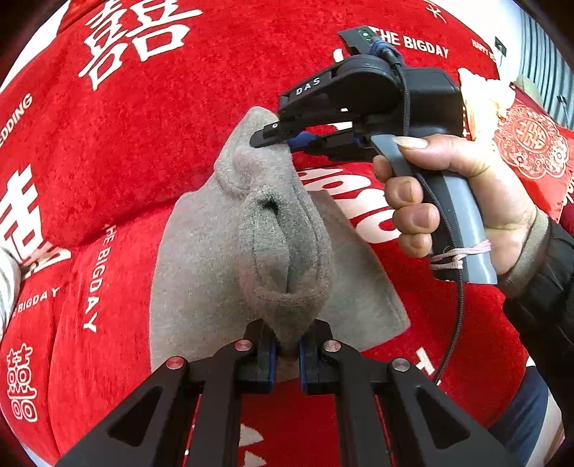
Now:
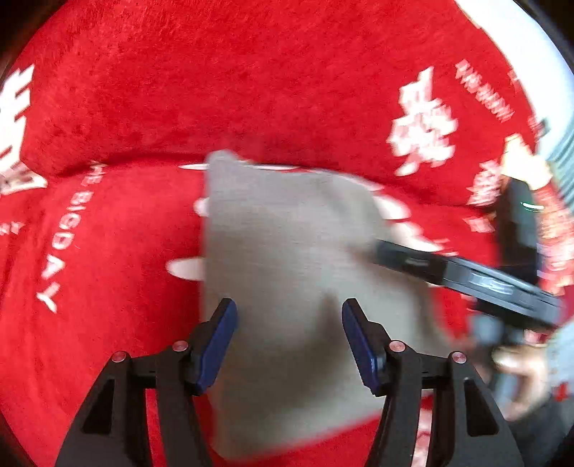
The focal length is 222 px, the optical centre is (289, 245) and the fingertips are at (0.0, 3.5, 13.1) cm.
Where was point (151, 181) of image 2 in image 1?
[153, 226]
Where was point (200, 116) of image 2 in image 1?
[170, 167]
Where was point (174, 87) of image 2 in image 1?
[145, 153]
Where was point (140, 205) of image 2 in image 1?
[149, 244]
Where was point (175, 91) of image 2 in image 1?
[147, 155]
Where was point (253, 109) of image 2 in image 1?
[205, 147]
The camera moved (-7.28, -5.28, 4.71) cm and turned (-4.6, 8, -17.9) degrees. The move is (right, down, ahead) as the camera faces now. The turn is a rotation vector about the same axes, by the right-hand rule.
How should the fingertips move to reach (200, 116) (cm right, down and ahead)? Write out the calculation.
In image 1: (170, 167)
Lens distortion: too large to triangulate
Depth by eye ≈ 22.4 cm
Right of the camera ≈ -10.9 cm
Down from the camera ≈ -15.9 cm
From the fingertips = (right, down, depth) − fingertips = (-10.9, -15.9, 22.4) − (0.0, 3.5, 13.1) = (-10.9, -19.4, 9.3) cm
Is that point where the fingertips would close? no
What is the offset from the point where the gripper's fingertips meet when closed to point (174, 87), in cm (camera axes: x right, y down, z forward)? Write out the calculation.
In image 1: (145, 153)
Lens distortion: too large to triangulate
Depth by eye ≈ 18.8 cm
Right of the camera ≈ -13.7 cm
Down from the camera ≈ -18.8 cm
From the fingertips = (right, down, depth) − fingertips = (-13.7, -18.8, 18.8) − (0.0, 3.5, 13.1) = (-13.7, -22.3, 5.7) cm
Is that point where the fingertips would close? no
